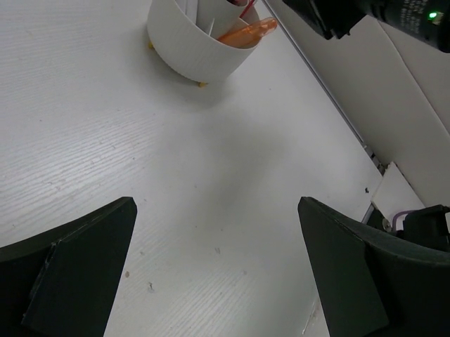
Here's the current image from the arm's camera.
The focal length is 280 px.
### Distance from the end of the fingers to the pen seen at x=252, y=33, please.
roughly 30.1 centimeters

